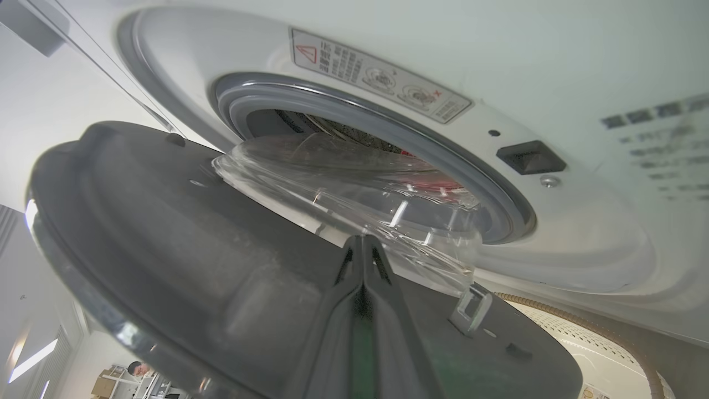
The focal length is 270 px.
| depth of pixel (638, 93) | 2.9in. |
| depth to pixel (651, 83) | 2.9in. |
